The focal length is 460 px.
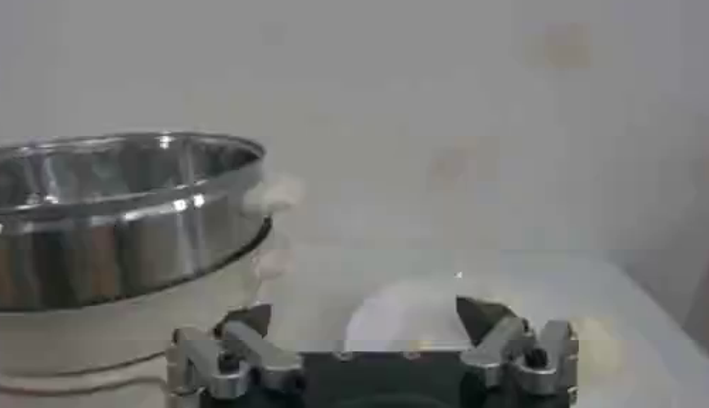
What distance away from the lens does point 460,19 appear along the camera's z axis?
683 mm

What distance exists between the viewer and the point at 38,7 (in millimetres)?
738

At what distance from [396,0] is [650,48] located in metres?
0.38

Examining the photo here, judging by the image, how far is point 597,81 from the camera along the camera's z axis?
0.70 meters

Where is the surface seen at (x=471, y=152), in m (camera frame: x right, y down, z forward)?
(0.187, -0.083, 0.743)

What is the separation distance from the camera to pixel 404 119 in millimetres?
742

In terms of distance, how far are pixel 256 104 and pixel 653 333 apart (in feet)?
2.05

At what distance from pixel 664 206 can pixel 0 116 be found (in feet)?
3.74

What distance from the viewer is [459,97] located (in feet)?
2.36

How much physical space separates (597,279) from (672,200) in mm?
243

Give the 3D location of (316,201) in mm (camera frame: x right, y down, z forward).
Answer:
(-67, -4, 795)

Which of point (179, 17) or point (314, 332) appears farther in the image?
point (179, 17)

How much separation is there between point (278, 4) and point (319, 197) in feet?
1.03

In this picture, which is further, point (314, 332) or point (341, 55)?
point (341, 55)

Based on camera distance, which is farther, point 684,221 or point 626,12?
point 684,221

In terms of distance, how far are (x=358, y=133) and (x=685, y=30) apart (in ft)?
1.63

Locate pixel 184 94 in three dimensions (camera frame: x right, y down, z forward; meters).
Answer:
(-0.284, -0.183, 0.760)

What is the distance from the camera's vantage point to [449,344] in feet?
1.72

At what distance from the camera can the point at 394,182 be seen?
0.77 metres

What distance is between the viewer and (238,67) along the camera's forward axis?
74.1 centimetres

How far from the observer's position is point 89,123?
785 mm
